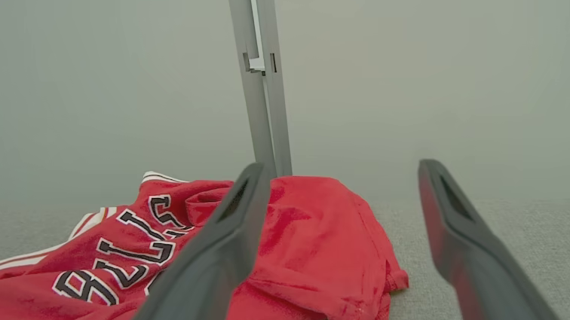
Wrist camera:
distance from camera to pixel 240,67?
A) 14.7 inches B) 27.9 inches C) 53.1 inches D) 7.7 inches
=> B)
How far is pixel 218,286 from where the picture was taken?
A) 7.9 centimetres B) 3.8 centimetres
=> A)
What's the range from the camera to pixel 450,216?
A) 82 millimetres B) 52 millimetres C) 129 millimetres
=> A)
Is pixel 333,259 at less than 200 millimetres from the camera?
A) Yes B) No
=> B)
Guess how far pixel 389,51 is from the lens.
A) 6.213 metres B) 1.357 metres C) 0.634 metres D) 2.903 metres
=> C)
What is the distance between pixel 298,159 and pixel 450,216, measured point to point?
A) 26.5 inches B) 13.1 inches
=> A)
